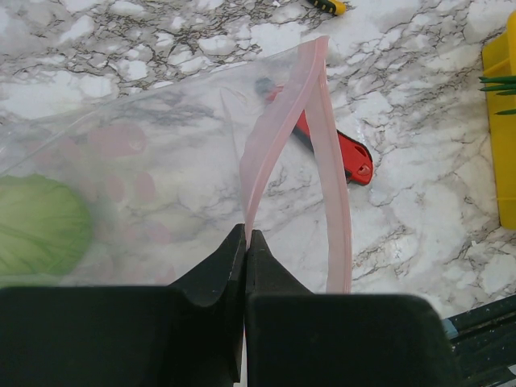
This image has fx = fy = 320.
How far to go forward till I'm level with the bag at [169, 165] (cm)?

15.8 cm

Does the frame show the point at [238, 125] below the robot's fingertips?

no

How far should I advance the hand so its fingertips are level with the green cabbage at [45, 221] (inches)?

2.5 in

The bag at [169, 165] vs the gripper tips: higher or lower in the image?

higher

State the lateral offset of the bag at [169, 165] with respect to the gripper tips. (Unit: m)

0.089 m to the left

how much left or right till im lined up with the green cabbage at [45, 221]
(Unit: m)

0.164 m to the left

